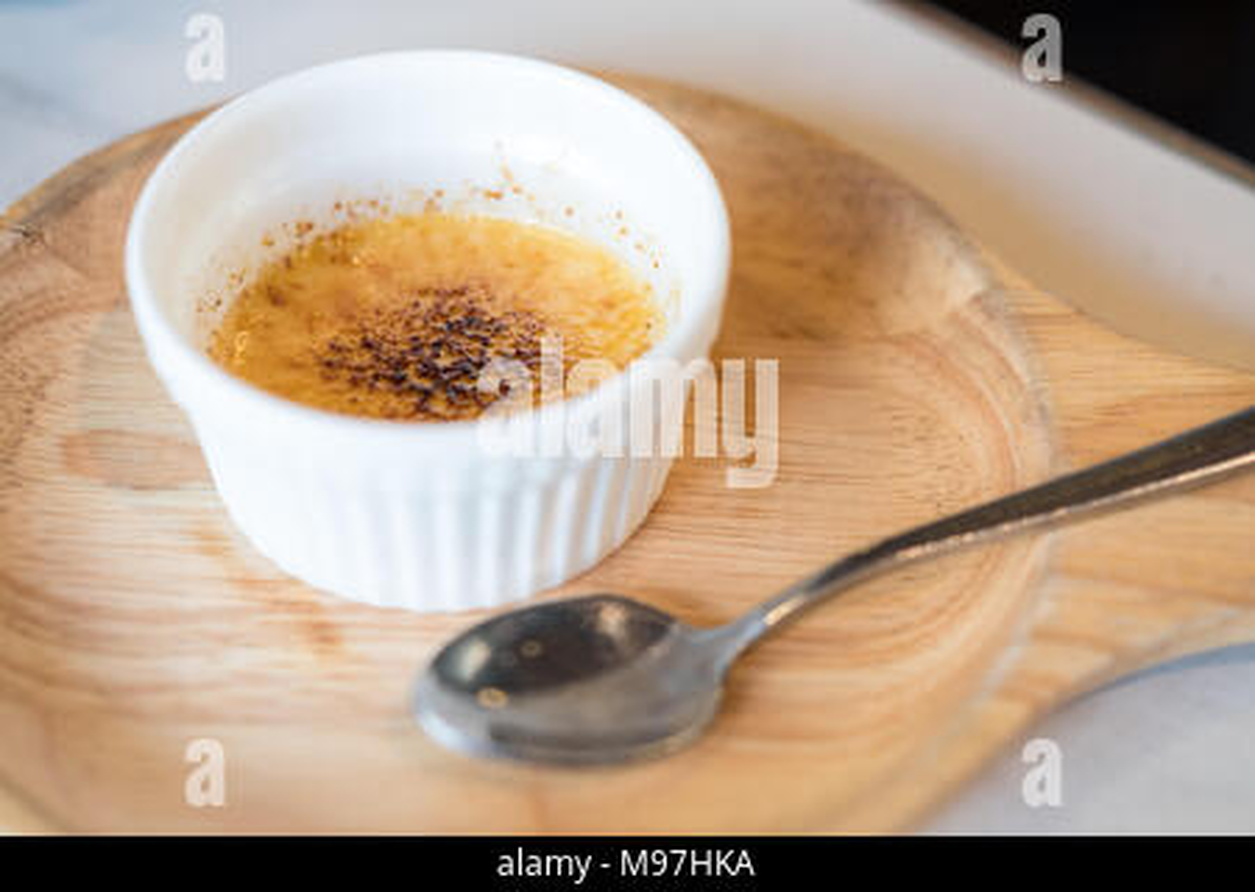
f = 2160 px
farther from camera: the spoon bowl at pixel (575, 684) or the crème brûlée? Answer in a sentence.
The farther one is the crème brûlée.

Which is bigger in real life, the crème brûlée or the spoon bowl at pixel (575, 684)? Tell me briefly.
The crème brûlée, I'd say.

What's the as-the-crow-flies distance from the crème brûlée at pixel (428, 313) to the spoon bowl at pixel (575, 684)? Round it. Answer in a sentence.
They're about 3 in apart.

